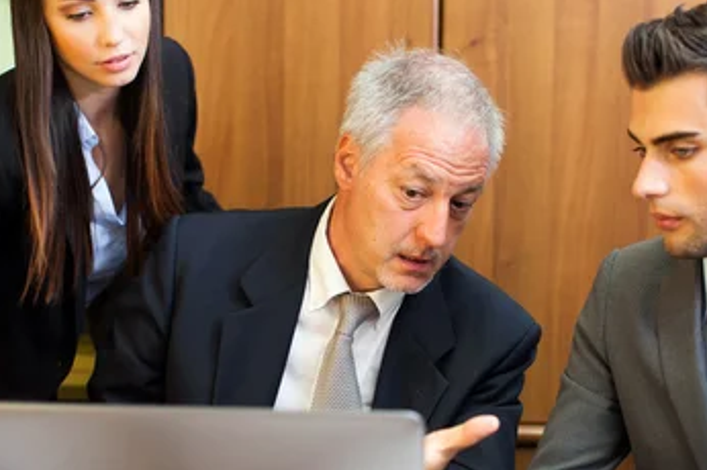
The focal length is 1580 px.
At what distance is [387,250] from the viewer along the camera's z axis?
2135mm

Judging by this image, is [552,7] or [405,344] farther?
[552,7]

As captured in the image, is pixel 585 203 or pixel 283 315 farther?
pixel 585 203

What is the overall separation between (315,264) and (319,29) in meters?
0.75

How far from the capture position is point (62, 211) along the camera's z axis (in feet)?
7.74

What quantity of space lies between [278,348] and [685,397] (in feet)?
1.84

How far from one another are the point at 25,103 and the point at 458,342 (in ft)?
2.40

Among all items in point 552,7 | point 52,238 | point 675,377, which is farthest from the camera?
point 552,7

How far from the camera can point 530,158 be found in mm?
2833

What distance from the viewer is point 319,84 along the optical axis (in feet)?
9.44

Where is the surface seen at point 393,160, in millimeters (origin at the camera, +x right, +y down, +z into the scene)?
(54, -101, 2145)

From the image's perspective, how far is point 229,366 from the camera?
2.16 metres

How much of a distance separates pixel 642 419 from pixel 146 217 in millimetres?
845

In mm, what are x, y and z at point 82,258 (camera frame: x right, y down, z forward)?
(-409, 36, 2398)

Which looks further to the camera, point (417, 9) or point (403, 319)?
point (417, 9)

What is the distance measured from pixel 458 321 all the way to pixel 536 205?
2.32ft

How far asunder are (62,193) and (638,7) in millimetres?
1091

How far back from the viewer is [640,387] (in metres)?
2.02

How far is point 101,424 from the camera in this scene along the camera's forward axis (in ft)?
4.57

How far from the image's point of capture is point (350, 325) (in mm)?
2167

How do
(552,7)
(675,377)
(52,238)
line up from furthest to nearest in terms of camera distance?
1. (552,7)
2. (52,238)
3. (675,377)

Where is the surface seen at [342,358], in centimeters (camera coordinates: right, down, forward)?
(-2, 17, 213)

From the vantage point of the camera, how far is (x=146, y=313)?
7.30 ft
